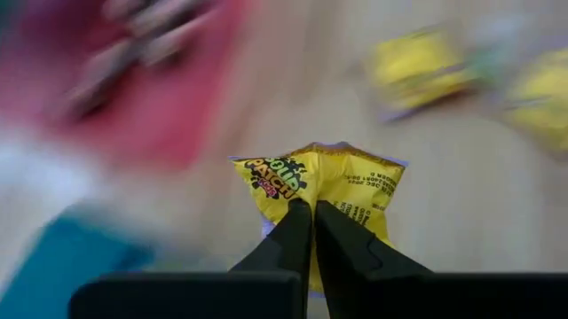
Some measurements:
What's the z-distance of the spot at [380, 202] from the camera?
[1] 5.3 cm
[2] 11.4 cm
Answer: 2
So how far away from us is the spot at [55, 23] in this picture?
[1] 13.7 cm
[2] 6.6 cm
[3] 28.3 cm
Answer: 3
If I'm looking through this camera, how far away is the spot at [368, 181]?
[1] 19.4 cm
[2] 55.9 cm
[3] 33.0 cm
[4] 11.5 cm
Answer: 4
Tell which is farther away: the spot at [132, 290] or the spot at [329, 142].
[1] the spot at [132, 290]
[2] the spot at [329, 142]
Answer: 2
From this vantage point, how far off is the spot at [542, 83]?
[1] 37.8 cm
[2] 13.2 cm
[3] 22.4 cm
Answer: 3
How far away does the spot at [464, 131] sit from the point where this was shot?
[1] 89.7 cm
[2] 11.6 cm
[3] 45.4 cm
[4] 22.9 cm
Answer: 4
